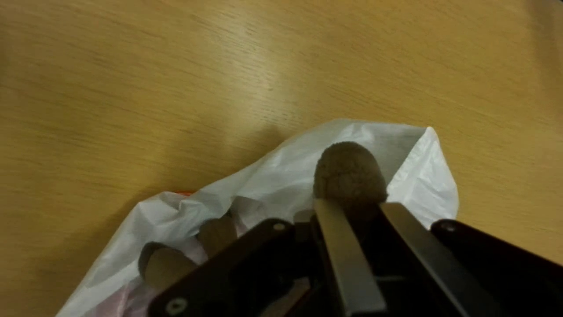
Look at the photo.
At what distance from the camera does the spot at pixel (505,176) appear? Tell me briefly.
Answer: Maybe 39.4 cm.
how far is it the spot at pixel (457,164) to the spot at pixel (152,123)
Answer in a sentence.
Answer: The distance is about 32.4 cm.
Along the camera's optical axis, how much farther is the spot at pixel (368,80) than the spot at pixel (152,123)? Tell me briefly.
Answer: Approximately 6.1 cm.
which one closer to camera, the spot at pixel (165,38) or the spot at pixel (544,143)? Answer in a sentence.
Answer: Pretty sure it's the spot at pixel (165,38).
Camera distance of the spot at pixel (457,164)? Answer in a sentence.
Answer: It's about 36.7 cm away.
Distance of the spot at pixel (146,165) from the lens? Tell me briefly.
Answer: Looks like 25.9 cm.
